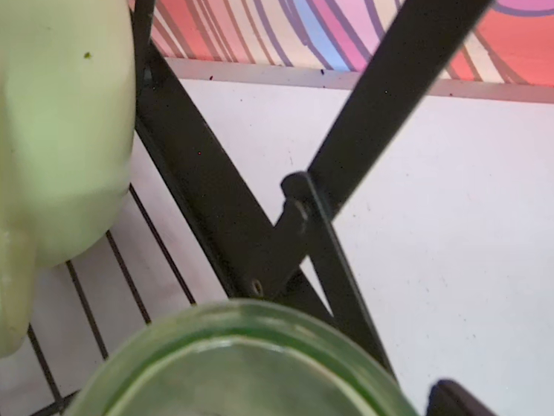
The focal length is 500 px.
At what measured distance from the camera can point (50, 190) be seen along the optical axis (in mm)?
123

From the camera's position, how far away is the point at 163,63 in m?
0.178

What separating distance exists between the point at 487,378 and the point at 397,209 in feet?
0.255

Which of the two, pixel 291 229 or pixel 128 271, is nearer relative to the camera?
pixel 291 229

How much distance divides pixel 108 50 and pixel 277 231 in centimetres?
6.3

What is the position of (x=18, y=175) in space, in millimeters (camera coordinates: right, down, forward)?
(-63, -7, 112)

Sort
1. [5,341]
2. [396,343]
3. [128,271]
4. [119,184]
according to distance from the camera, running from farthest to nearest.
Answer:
[396,343], [128,271], [119,184], [5,341]

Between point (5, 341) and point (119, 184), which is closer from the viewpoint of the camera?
point (5, 341)

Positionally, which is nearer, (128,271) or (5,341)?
(5,341)

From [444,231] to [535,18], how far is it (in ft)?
0.571

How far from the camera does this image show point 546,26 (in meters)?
0.362

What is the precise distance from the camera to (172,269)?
21.0 centimetres

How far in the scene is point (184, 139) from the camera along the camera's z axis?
18.0cm

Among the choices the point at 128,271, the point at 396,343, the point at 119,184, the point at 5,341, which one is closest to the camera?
the point at 5,341

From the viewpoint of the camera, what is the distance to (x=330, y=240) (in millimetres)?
122

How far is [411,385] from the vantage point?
22.5 cm

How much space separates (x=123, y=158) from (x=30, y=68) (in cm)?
5.3

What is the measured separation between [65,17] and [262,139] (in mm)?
175

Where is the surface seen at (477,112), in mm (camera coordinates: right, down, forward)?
(121, -59, 337)

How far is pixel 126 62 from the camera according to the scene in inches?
5.15

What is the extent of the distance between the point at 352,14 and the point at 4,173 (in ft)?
0.863

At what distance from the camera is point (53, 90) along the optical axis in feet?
0.350

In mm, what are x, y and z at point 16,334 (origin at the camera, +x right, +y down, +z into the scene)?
(-68, 31, 124)
